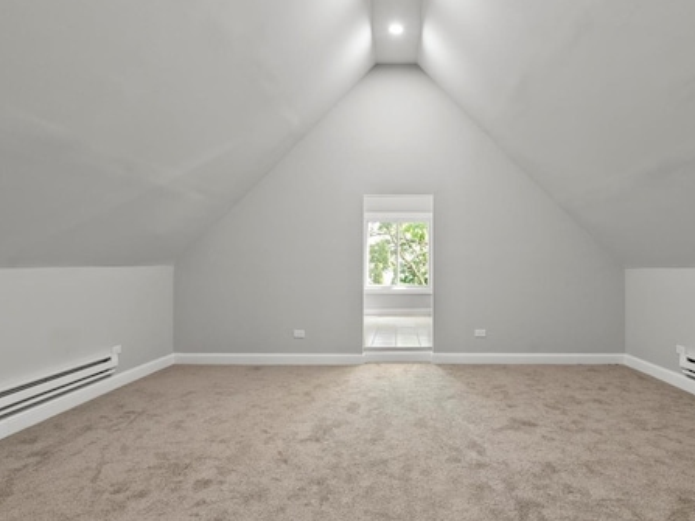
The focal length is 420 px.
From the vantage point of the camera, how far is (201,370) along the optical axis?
4923 mm

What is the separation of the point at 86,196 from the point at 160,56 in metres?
1.08

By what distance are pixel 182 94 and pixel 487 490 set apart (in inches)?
116

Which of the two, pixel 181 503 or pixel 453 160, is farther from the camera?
pixel 453 160

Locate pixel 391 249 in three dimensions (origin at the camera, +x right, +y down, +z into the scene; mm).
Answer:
(1092, -258, 10027)

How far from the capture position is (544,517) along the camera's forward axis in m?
1.88

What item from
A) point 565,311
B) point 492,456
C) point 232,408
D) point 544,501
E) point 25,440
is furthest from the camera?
point 565,311

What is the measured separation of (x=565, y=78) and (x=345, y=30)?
2034 mm

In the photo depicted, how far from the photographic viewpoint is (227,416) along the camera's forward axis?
348cm

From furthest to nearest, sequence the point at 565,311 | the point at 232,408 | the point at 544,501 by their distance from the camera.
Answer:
the point at 565,311 > the point at 232,408 > the point at 544,501

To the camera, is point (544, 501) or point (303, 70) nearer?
point (544, 501)

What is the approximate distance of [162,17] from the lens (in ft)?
7.39

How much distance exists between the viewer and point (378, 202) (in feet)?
17.0

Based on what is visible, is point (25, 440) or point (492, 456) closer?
point (492, 456)

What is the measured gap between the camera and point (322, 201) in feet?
16.8

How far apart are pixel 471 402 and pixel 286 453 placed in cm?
169

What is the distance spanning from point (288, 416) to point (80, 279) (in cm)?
217

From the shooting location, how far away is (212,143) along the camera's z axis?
11.9 feet

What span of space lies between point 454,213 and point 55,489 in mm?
4155

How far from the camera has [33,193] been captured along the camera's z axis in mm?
2573

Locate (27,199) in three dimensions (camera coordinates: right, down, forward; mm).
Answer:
(-1759, -338, 2586)

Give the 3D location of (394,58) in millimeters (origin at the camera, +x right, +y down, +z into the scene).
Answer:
(581, -2397, 4990)

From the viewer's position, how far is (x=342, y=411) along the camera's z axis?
3479 millimetres
